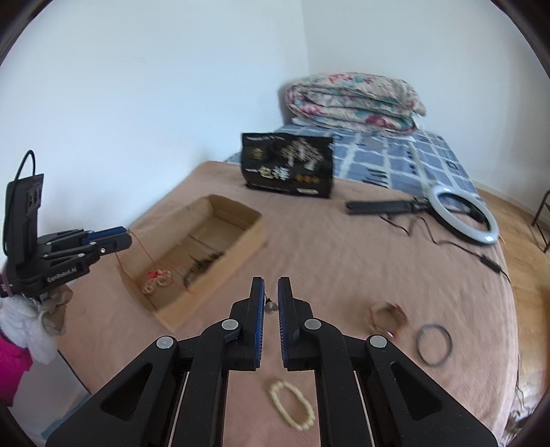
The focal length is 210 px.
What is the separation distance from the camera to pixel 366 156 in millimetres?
715

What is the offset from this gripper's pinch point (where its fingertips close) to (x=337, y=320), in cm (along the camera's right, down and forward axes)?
(9.4, 9.5, 14.4)

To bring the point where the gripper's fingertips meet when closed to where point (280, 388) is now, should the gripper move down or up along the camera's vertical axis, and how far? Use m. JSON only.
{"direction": "down", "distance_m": 0.163}

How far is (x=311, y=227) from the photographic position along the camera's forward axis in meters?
0.430

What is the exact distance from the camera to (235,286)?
1.111ft

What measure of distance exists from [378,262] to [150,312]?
0.376 metres

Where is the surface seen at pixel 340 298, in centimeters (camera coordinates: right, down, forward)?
(10.8, 10.7, 30.0)

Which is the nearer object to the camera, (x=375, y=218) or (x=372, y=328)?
(x=372, y=328)

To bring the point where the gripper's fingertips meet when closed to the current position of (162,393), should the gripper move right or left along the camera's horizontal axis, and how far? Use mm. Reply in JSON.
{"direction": "left", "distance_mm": 32}

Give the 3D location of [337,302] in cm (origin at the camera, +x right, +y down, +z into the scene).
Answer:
(10.1, 11.2, 29.6)

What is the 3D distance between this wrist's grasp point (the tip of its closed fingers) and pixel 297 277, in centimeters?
22.0

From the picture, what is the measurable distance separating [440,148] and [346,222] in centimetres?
94.5

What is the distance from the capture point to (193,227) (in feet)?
1.476

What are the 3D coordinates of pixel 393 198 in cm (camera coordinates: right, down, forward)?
(31.2, -7.7, 47.0)

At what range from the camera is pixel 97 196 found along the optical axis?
1.328 ft

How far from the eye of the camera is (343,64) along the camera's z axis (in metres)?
1.069

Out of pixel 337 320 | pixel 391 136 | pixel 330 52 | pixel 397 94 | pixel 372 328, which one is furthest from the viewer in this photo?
pixel 330 52

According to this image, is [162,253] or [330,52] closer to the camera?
[162,253]

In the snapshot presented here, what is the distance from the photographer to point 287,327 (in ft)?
0.246

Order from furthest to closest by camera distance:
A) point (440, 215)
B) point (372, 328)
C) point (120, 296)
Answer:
point (440, 215) → point (120, 296) → point (372, 328)

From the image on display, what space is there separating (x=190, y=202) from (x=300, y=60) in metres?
1.254

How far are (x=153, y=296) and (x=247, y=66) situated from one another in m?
0.934

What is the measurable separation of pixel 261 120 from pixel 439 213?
86.5 cm

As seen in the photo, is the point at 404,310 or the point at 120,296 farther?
the point at 120,296

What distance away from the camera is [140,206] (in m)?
0.538

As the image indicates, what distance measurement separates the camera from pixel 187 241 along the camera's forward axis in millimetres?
426

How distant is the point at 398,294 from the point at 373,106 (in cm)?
94.4
